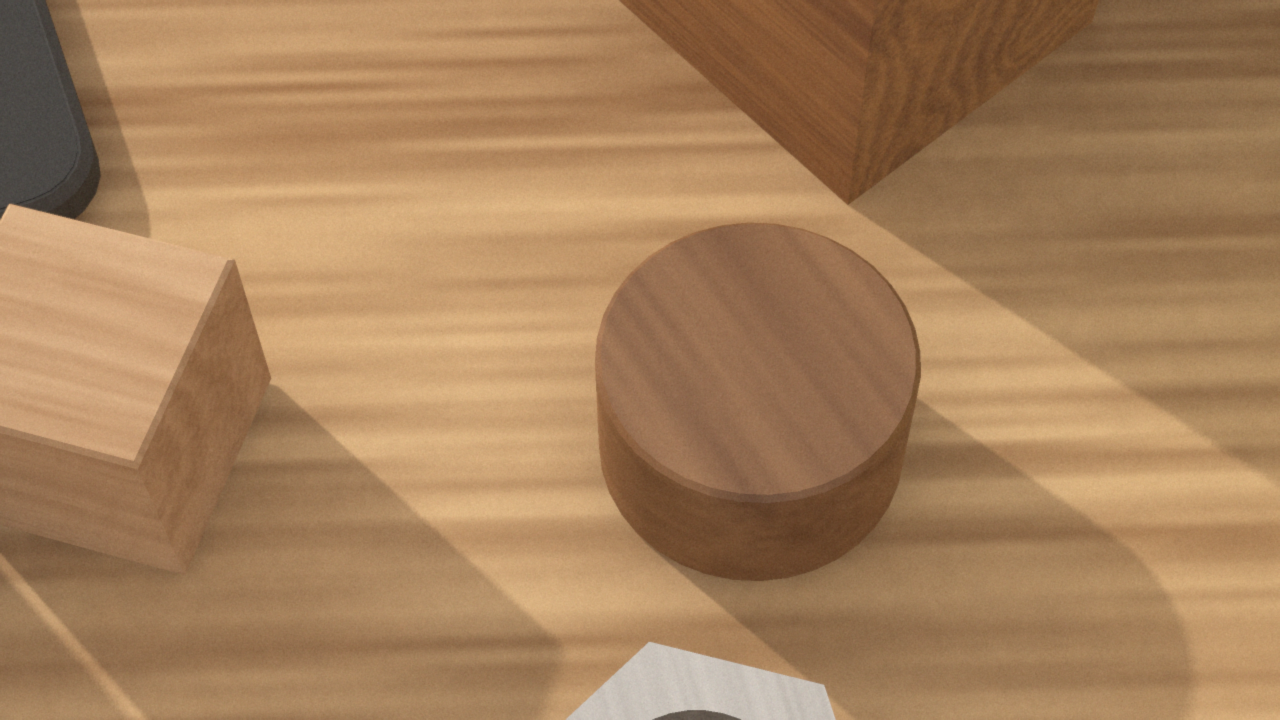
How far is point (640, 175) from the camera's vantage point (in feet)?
1.072

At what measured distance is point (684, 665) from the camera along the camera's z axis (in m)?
0.264

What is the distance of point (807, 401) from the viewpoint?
27.8 cm

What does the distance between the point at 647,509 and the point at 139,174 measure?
0.101 meters

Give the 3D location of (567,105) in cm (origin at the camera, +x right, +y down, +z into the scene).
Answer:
(-1.1, -4.0, 33.4)

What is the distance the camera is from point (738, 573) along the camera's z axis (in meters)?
0.289

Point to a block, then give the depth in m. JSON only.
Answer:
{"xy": [119, 386], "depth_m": 0.271}

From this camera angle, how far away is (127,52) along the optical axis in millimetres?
340

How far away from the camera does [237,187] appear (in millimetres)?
326

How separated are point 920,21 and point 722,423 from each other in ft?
0.215

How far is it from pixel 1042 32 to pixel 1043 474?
0.240ft

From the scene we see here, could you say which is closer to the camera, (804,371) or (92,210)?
(804,371)

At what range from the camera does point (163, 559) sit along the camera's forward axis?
0.289m

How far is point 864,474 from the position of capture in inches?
10.80

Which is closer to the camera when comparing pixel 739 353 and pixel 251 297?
pixel 739 353

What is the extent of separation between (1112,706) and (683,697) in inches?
2.40

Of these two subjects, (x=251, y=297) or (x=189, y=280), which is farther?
(x=251, y=297)

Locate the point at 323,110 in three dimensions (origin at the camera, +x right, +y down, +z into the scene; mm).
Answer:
(-49, -39, 333)
